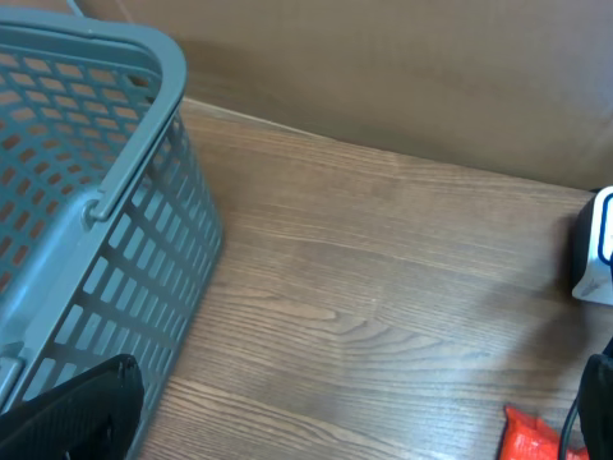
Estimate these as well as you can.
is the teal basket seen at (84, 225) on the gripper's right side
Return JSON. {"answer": false}
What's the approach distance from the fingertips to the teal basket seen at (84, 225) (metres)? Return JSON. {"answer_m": 0.183}
